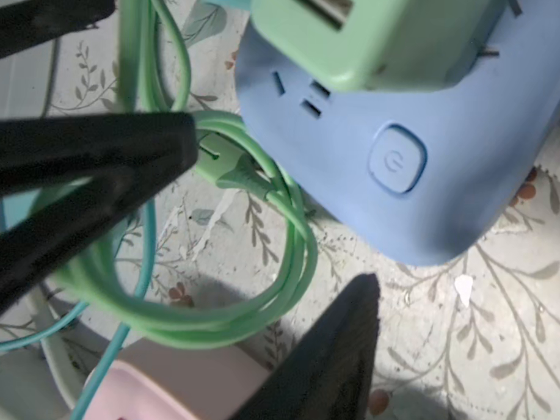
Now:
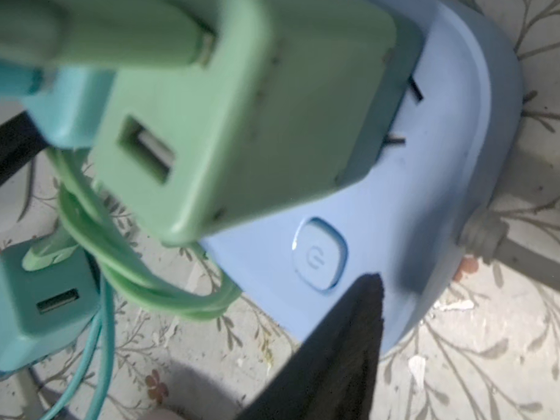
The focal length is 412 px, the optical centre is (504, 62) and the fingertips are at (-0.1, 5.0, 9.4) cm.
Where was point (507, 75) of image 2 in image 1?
out of view
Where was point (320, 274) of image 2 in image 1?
[397, 178]
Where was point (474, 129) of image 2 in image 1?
out of view
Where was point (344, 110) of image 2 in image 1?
[472, 2]
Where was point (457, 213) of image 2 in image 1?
[542, 128]
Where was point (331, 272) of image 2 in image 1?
[409, 177]
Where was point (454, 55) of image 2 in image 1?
out of view
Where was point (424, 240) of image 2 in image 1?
[505, 153]
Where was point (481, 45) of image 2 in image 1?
out of view
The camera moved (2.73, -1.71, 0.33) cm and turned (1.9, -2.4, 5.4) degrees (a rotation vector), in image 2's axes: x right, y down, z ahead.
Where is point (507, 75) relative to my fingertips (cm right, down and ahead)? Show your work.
Same point in image 1: out of view, so can't triangulate
Depth ~ 10.9 cm
Right of the camera = (x - centre x) * depth / focal length = (507 - 504) * 10.9 / 412 = 0.1 cm
Down from the camera = (y - centre y) * depth / focal length = (75 - 62) * 10.9 / 412 = 0.3 cm
From the fingertips = (right, down, depth) - fingertips = (0.1, 0.3, 10.9) - (-0.1, 5.0, 9.4) = (0.2, -4.7, 1.5) cm
Would closing now pinch that exact spot? no
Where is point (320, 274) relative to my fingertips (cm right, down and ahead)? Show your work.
Same point in image 1: (397, 178)
Lens distortion: small
With the camera's turn undone = (397, 178) rotated by (-1.9, 2.4, -5.4) degrees = (426, 201)
Disparity in x = 426 - 320 = 106 px
Pixels from centre = 426 - 504 = -78 px
Depth = (focal length * move right - pixels from centre * move ahead) / disparity = (412 * 2.73 - (-78) * 0.33) / 106 = (1124.76 - (-25.74)) / 106 = 1150.5 / 106 = 10.9 cm
Right of the camera ~ -4.8 cm
Down from the camera ~ 5.2 cm
From the fingertips = (right, down, depth) - fingertips = (-4.8, 5.2, 10.9) - (-0.1, 5.0, 9.4) = (-4.7, 0.2, 1.5) cm
Would closing now pinch that exact spot? maybe
